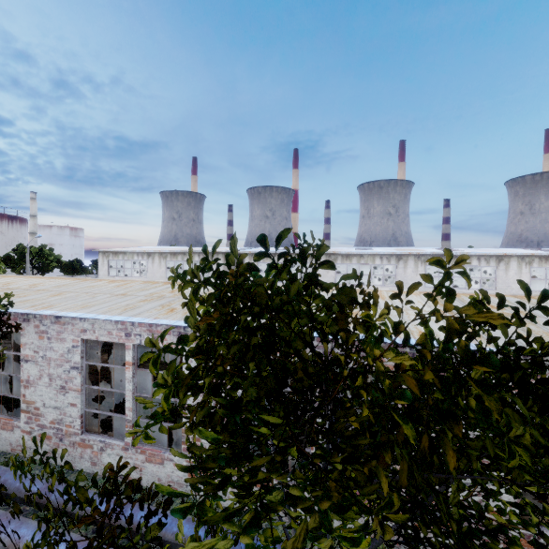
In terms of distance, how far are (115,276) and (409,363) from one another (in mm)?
39643

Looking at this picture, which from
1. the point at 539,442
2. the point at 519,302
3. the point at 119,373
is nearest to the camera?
the point at 539,442

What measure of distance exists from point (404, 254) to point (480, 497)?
23.2 metres

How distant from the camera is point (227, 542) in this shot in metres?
1.46

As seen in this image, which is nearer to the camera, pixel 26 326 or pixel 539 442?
pixel 539 442

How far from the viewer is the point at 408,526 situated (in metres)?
2.71

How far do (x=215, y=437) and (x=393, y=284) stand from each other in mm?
45087

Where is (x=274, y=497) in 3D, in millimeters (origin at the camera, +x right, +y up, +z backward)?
(-4, -1027, -1388)

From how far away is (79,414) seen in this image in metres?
9.67

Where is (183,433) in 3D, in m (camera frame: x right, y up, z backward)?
(-2.66, -4.61, -8.71)

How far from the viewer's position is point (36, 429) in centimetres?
1015

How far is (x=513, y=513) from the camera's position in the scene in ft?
10.1

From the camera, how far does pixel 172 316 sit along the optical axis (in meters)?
9.25

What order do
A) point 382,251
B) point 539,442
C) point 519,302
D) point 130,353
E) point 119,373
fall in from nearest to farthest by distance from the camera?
point 539,442 < point 519,302 < point 130,353 < point 119,373 < point 382,251

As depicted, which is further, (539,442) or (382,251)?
(382,251)

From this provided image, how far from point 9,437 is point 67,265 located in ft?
203

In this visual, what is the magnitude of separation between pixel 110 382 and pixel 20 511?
15.8 m

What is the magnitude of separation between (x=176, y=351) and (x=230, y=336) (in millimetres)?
358

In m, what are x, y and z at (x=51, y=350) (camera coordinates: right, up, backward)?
(-7.42, -2.54, -9.90)

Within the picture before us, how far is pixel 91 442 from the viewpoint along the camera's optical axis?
9.56 metres

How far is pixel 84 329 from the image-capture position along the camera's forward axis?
9520 millimetres

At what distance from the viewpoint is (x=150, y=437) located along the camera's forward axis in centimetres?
217

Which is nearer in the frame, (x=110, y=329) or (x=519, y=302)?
(x=519, y=302)
